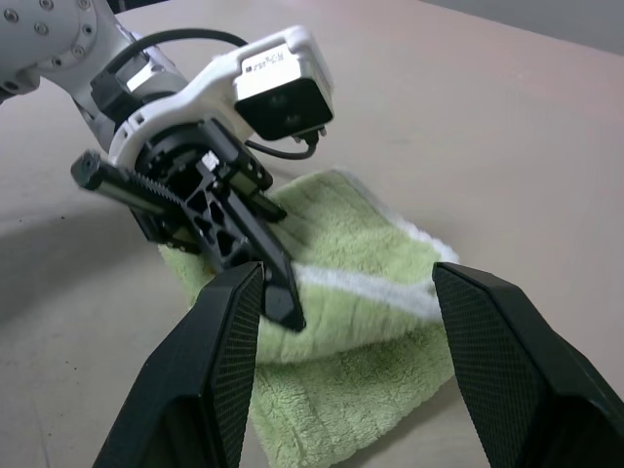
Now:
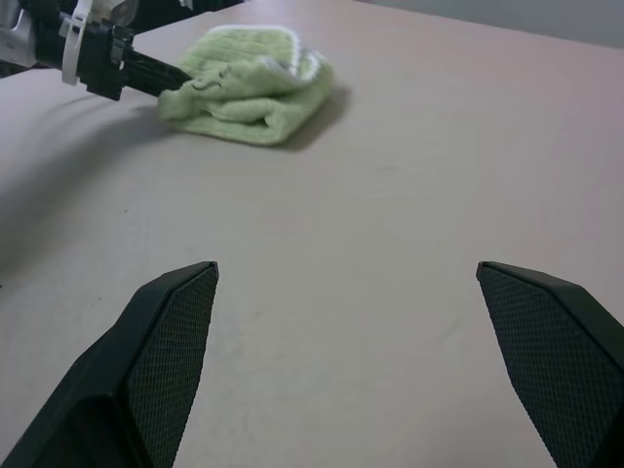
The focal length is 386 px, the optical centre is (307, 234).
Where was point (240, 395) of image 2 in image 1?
hidden
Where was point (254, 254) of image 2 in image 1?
hidden
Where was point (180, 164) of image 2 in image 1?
hidden
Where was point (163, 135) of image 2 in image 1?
hidden
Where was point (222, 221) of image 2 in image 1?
hidden
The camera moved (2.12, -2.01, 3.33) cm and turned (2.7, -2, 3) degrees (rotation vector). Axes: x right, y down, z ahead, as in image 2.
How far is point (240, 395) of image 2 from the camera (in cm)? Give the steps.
Same point in image 1: hidden, so can't triangulate
Estimated depth ≈ 18.6 cm
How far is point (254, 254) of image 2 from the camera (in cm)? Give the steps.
Same point in image 1: hidden, so can't triangulate
Estimated depth ≈ 25.3 cm
